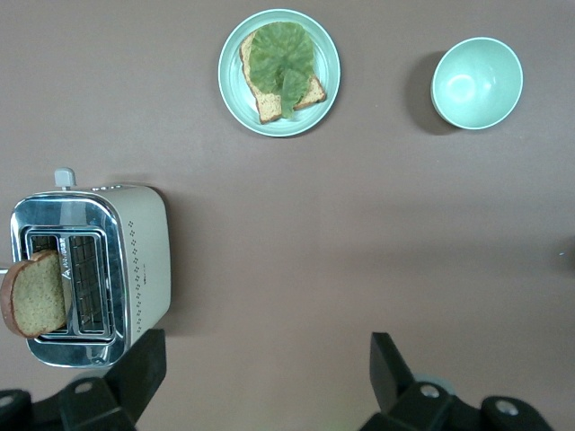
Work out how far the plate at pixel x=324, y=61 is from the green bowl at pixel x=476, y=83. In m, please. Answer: ~0.25 m
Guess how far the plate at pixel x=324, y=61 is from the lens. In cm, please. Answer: ~57 cm
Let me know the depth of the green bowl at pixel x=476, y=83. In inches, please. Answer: ~22 in
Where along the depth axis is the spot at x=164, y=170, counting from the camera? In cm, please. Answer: ~62 cm
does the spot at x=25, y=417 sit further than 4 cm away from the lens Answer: yes
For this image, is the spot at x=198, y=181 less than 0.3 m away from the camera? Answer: no
